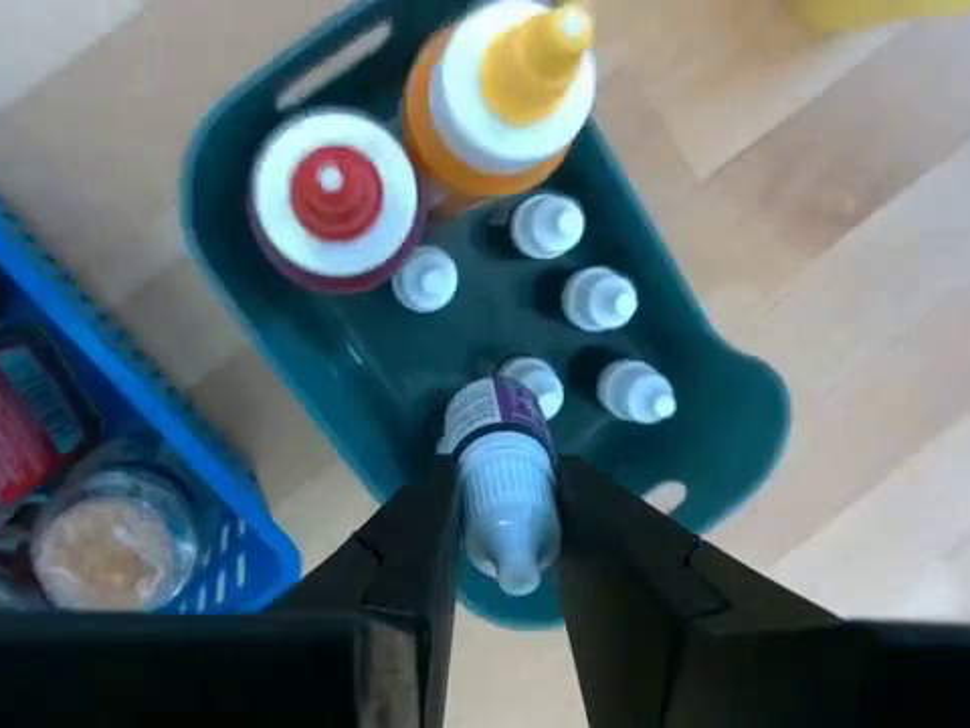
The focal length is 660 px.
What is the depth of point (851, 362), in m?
0.241
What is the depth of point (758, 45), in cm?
21.3
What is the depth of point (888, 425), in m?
0.249
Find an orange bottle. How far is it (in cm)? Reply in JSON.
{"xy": [500, 94], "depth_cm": 10.4}
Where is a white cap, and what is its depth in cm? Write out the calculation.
Position in the image: (633, 391)
Edge pixels: (599, 392), (671, 392)
Span in the image = 671 − 599 = 72 px
Actual span ≈ 2.1 cm
Depth = focal length × actual span ÷ span in the image = 660 × 2.1 ÷ 72 = 19.2 cm
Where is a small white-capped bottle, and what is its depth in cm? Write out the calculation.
Position in the image: (599, 296)
Edge pixels: (600, 267), (600, 330)
Span in the image = 330 − 267 = 63 px
Actual span ≈ 1.7 cm
Depth = focal length × actual span ÷ span in the image = 660 × 1.7 ÷ 63 = 17.8 cm
